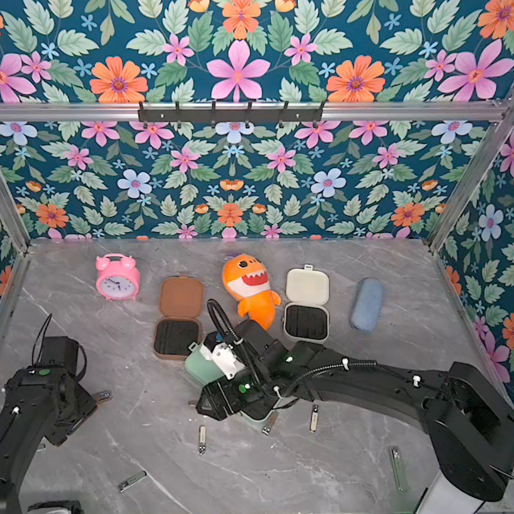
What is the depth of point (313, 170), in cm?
109.4
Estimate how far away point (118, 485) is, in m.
0.819
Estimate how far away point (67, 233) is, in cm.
124.7
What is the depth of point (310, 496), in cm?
81.3
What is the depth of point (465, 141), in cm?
103.0
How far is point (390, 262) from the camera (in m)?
1.186
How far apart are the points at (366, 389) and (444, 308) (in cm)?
66.3
